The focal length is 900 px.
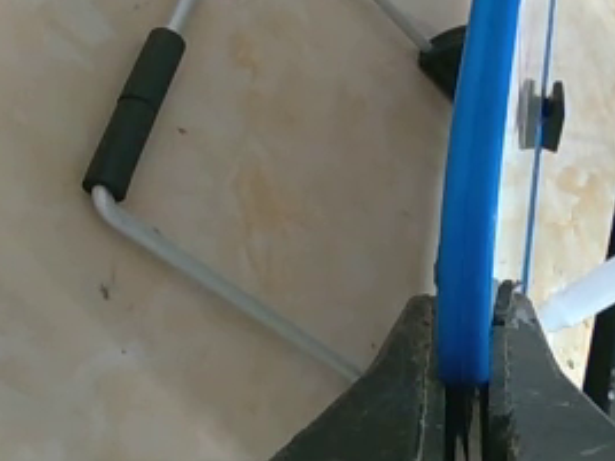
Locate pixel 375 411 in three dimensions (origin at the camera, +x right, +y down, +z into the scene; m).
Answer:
(0.007, 0.019, 0.094)

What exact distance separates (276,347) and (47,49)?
0.324 ft

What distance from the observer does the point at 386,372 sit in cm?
10.7

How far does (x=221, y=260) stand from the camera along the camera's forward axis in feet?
0.83

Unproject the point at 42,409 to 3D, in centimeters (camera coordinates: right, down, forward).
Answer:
(-5.5, 3.8, 20.4)

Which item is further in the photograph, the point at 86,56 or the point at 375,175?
the point at 375,175

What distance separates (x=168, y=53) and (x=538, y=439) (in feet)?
0.64

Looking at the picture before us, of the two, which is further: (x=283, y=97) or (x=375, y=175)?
(x=375, y=175)

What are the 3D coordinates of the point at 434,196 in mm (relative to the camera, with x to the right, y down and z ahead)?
(49, -13, 342)

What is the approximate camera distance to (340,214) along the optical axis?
297 mm

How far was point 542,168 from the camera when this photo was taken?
0.42 m

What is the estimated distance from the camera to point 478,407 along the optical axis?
9.7 centimetres

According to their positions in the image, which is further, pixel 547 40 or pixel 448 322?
pixel 547 40

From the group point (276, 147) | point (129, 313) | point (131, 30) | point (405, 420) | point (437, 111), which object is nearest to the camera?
point (405, 420)

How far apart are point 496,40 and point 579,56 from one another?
426mm

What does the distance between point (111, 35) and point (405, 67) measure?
0.455ft

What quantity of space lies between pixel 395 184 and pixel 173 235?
0.348 feet

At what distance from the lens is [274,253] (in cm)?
26.9

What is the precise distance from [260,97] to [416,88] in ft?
0.30

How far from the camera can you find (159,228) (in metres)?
0.24

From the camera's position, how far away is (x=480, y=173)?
0.09 metres

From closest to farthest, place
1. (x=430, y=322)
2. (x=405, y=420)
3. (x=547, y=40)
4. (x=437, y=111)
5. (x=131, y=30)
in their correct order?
1. (x=405, y=420)
2. (x=430, y=322)
3. (x=131, y=30)
4. (x=437, y=111)
5. (x=547, y=40)

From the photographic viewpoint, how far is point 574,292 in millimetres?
184
